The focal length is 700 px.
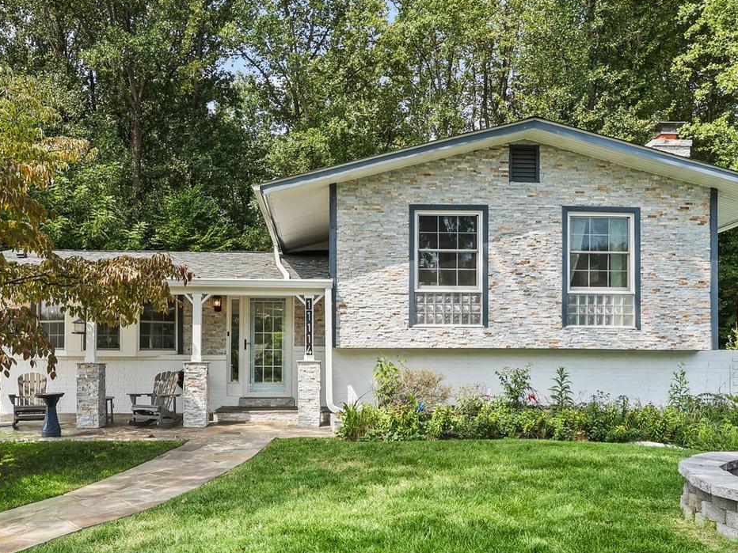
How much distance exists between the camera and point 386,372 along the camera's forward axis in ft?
37.5

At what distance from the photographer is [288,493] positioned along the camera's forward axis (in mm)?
6614

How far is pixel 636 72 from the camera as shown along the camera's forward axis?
22.9 meters

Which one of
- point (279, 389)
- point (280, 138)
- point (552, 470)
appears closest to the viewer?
point (552, 470)

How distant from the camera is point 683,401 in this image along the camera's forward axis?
11817mm

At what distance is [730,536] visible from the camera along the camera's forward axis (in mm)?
5030

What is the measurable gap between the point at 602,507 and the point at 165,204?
1874 centimetres

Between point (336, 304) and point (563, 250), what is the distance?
4.01m

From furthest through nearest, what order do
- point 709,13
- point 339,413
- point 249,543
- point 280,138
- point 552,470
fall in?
point 280,138 → point 709,13 → point 339,413 → point 552,470 → point 249,543

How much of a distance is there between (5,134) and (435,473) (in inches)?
290

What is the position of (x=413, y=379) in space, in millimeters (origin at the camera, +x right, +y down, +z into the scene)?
(707, 1695, 11612)

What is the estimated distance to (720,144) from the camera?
62.2 feet

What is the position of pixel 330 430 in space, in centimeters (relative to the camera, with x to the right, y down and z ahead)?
(-63, 243, 1102)

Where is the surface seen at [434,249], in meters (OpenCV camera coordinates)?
(1.09, -0.47, 12.11)

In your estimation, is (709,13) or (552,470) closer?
(552,470)

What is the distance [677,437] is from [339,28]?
723 inches

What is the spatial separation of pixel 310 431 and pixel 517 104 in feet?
53.1

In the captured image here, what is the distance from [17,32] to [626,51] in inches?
822

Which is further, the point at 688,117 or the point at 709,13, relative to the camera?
the point at 688,117

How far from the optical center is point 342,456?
8.64m

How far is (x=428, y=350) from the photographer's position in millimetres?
12123

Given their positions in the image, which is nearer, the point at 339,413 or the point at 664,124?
the point at 339,413

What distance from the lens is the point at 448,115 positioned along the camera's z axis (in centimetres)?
2366
